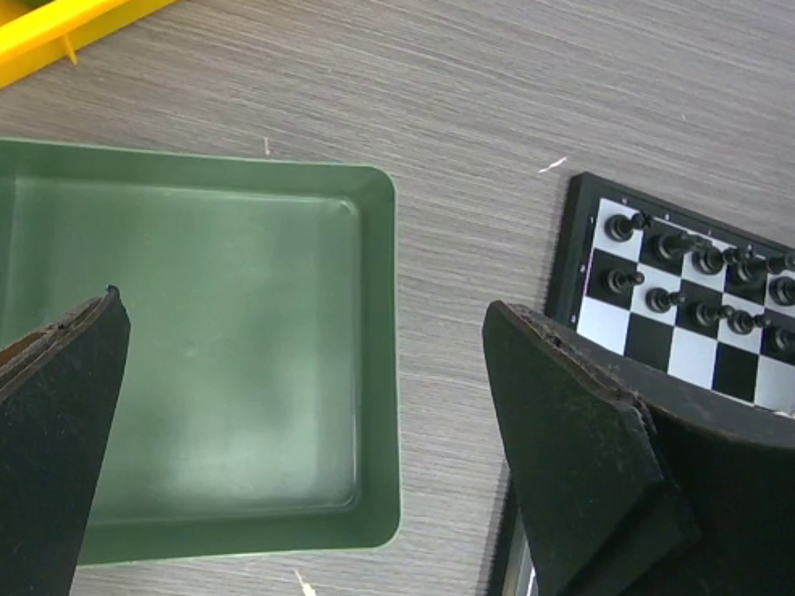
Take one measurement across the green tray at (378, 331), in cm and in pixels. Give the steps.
True size ≈ 18.3 cm
Edges: (171, 154), (178, 558)
Size in pixels = √((178 - 171)² + (558 - 154)²) = 404 px
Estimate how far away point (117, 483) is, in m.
0.318
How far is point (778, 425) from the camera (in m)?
0.073
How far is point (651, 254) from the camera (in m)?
0.391
